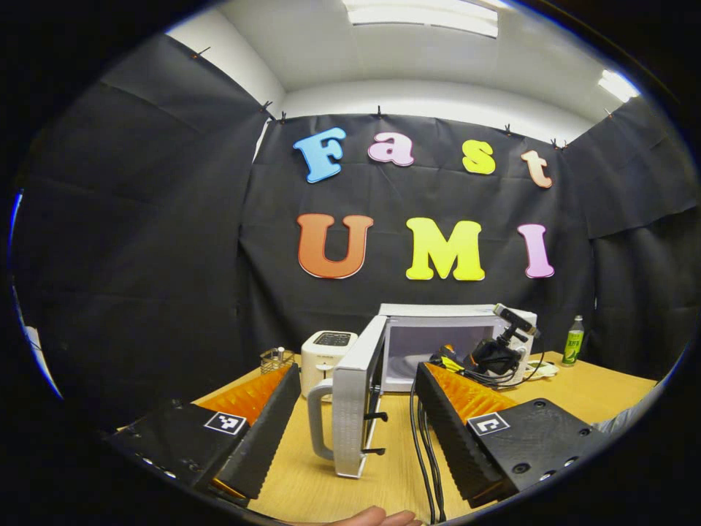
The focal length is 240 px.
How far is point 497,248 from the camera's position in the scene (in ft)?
2.860

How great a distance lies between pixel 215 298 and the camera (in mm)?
785

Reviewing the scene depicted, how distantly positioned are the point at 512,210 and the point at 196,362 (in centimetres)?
151.3

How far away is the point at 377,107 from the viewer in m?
1.071

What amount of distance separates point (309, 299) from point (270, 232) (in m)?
0.357

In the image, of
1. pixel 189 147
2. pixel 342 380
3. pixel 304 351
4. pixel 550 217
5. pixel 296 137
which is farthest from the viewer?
pixel 296 137

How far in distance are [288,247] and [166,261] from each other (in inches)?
19.63

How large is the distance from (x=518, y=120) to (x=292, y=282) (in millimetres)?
1824

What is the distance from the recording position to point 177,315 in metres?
0.623

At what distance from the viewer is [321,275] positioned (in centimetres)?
93.0

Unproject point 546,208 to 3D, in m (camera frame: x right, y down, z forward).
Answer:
(0.967, -0.318, 0.829)

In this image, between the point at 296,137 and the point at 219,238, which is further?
the point at 296,137

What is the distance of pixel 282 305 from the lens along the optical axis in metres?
0.906

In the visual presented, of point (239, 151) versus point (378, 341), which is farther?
point (239, 151)

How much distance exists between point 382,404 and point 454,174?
108.9 centimetres

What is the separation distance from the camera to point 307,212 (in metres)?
0.977

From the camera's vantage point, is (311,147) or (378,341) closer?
(378,341)

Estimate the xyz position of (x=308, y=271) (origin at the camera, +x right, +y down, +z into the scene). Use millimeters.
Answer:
(-170, 38, 934)

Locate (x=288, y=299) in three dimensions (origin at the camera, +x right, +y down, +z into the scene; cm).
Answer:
(-25.4, 16.8, 91.0)

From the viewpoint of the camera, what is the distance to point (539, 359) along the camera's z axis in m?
0.599

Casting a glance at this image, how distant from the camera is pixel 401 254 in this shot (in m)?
0.931

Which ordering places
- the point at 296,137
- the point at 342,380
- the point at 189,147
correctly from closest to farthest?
the point at 342,380
the point at 189,147
the point at 296,137

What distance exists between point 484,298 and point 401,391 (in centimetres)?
58.9
